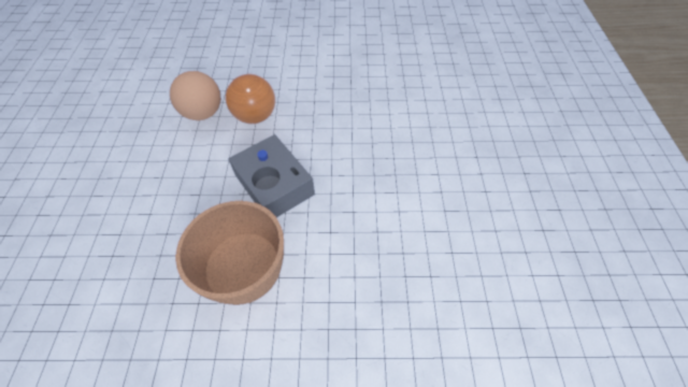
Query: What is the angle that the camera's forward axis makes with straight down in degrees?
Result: 34
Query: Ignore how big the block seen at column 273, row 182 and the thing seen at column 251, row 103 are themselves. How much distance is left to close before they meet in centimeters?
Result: 4.3
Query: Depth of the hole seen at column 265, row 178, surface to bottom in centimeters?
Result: 1.9
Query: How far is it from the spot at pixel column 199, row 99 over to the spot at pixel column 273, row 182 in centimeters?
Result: 15.4
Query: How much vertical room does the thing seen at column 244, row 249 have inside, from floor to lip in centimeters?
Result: 4.9
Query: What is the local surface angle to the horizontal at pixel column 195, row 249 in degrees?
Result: 79
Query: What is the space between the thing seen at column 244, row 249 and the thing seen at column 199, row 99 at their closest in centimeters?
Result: 16.9
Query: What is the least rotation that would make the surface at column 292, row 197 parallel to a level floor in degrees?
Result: 89
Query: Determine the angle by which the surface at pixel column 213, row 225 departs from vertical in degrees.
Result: 10
